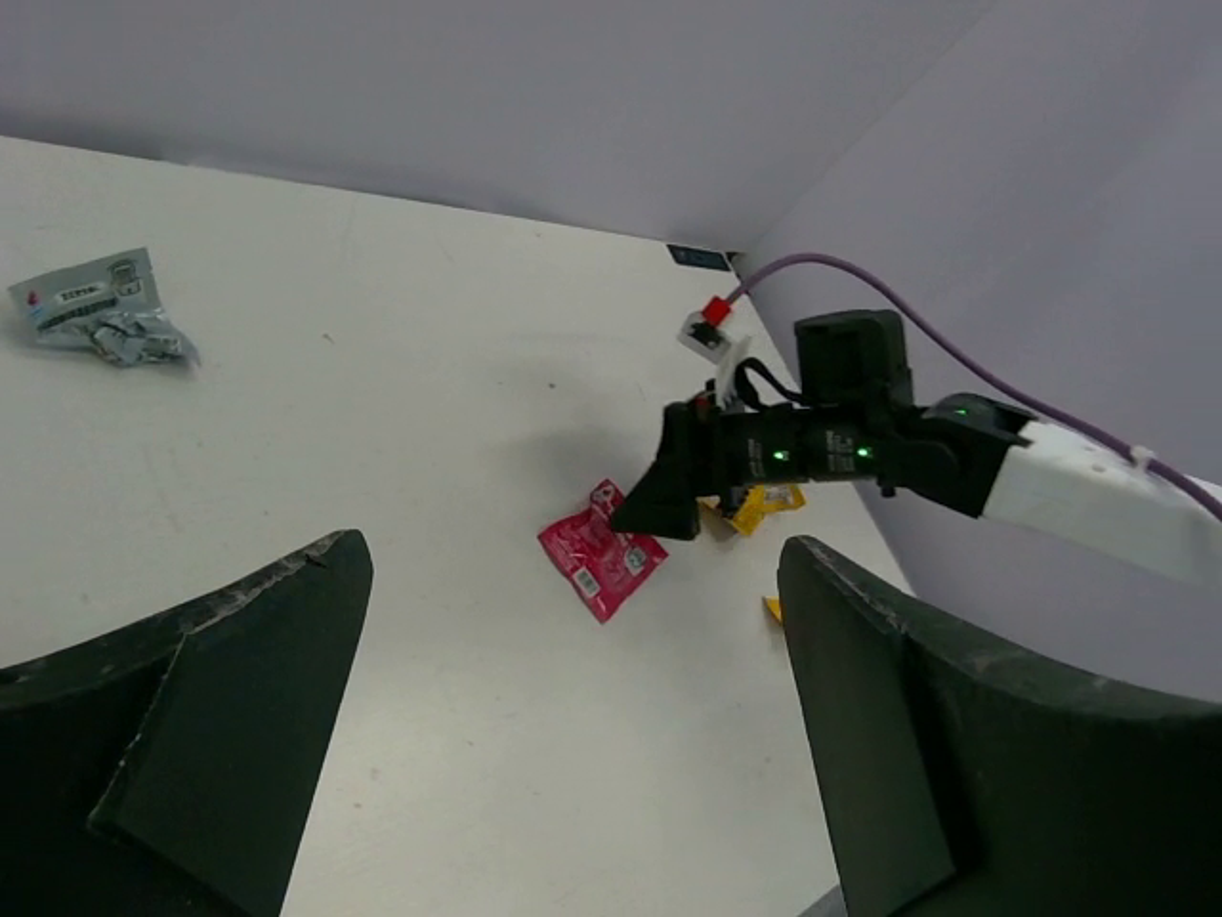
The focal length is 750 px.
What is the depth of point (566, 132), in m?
0.732
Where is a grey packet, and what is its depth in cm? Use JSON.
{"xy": [100, 304], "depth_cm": 48.4}
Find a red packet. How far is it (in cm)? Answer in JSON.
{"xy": [604, 562], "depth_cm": 62.5}
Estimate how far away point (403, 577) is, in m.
0.524
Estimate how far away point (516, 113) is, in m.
0.690
